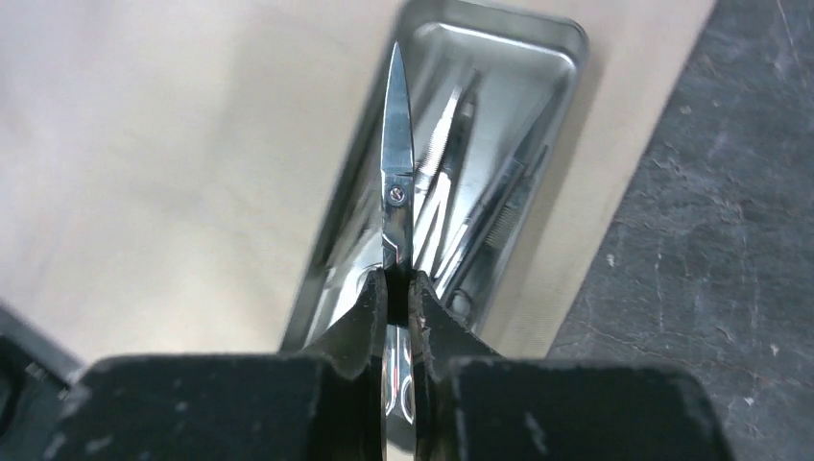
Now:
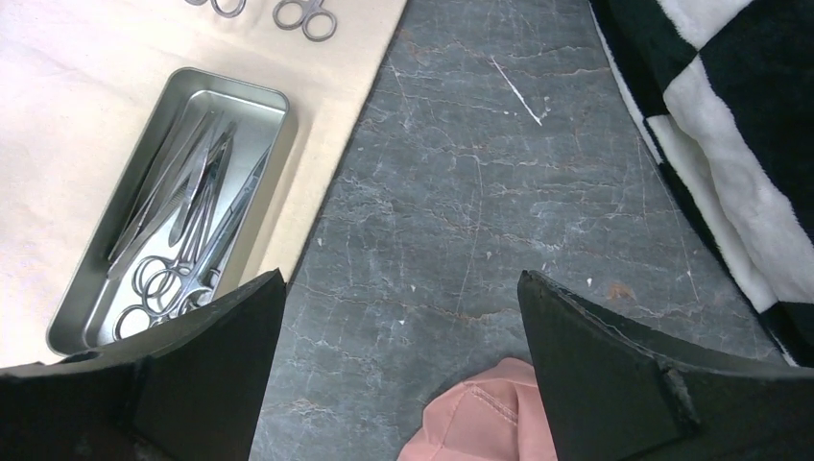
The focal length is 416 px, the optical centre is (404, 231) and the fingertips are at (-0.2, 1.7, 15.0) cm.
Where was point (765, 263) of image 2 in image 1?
out of view
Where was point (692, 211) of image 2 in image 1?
out of view
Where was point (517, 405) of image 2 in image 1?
out of view
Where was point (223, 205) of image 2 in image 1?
[465, 197]
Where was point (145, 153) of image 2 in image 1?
[365, 119]
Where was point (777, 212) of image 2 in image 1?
out of view
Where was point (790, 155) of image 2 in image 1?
out of view
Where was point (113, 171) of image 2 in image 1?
[329, 147]
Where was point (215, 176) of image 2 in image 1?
[456, 154]
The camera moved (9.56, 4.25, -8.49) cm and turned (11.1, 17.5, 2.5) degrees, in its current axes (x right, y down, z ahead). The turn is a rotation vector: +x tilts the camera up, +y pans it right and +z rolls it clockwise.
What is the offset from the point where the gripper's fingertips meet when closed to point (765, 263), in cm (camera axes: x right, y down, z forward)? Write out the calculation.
Same point in image 1: out of view, so can't triangulate
Depth by eye ≈ 24.4 cm
Right of the camera ≈ 21.4 cm
Down from the camera ≈ 1.9 cm
From the fingertips = (right, down, depth) - fingertips = (21.4, 1.9, 24.4) - (-0.2, 1.7, 15.0) = (21.6, 0.2, 9.4) cm
Between the fingers? no
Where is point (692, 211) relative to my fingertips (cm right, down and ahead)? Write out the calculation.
Same point in image 1: out of view, so can't triangulate
Depth by eye ≈ 29.5 cm
Right of the camera ≈ 20.6 cm
Down from the camera ≈ -1.4 cm
From the fingertips = (right, down, depth) - fingertips = (20.6, -1.4, 29.5) - (-0.2, 1.7, 15.0) = (20.8, -3.1, 14.5) cm
Between the fingers? no
